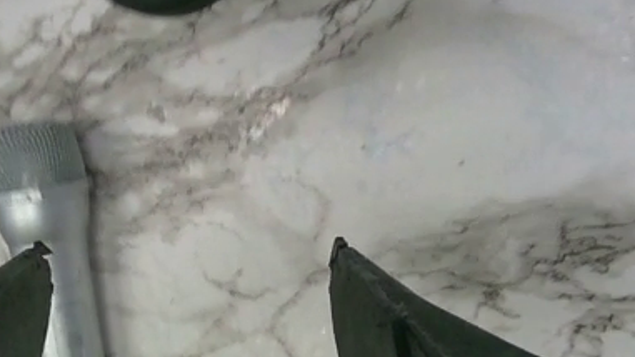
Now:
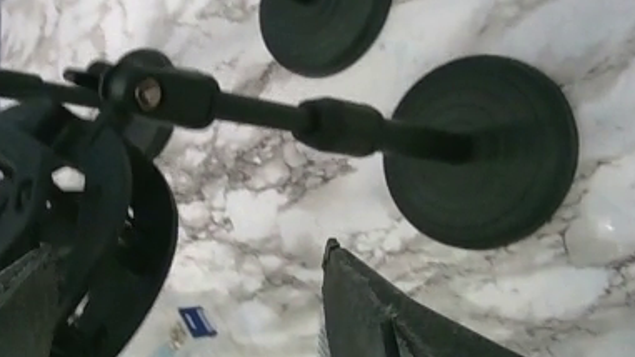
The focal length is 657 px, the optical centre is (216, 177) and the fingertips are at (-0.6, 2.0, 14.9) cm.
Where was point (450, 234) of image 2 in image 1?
out of view
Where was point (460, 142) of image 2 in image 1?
out of view
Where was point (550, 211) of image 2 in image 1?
out of view
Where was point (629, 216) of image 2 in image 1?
out of view
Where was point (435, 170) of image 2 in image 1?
out of view
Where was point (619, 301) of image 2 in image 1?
[332, 53]
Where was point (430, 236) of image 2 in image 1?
[122, 3]
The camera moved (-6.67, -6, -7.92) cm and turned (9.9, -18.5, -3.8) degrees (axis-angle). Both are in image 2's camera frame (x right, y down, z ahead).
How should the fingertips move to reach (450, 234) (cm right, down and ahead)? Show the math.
In image 1: out of view, so can't triangulate
Estimated depth ≈ 36.7 cm
Right of the camera = (x - centre x) * depth / focal length = (450 - 216) * 36.7 / 657 = 13.1 cm
Down from the camera = (y - centre y) * depth / focal length = (234 - 177) * 36.7 / 657 = 3.2 cm
Offset = (right, down, depth) - fingertips = (13.1, 3.2, 36.7) - (-0.6, 2.0, 14.9) = (13.7, 1.2, 21.8) cm
Would closing now pinch that exact spot? no
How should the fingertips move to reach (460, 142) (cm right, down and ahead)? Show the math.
In image 1: out of view, so can't triangulate
Estimated depth ≈ 36.1 cm
Right of the camera = (x - centre x) * depth / focal length = (460 - 216) * 36.1 / 657 = 13.4 cm
Down from the camera = (y - centre y) * depth / focal length = (142 - 177) * 36.1 / 657 = -1.9 cm
Offset = (right, down, depth) - fingertips = (13.4, -1.9, 36.1) - (-0.6, 2.0, 14.9) = (14.0, -3.9, 21.2) cm
Would closing now pinch that exact spot? no
